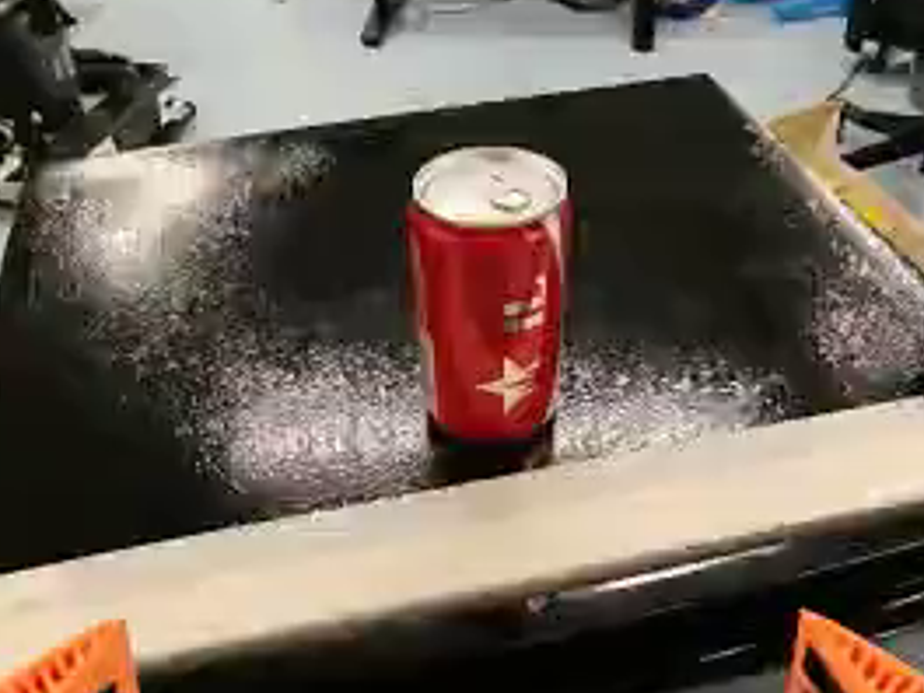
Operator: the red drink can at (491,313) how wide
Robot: 5.5cm
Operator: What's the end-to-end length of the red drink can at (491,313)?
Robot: Around 11.6cm, longest side.
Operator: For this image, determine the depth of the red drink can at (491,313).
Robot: That's 30.0cm.
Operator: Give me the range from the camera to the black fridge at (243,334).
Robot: Its depth is about 40.2cm.
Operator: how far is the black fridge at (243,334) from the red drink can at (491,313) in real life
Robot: Just about 15.4cm.
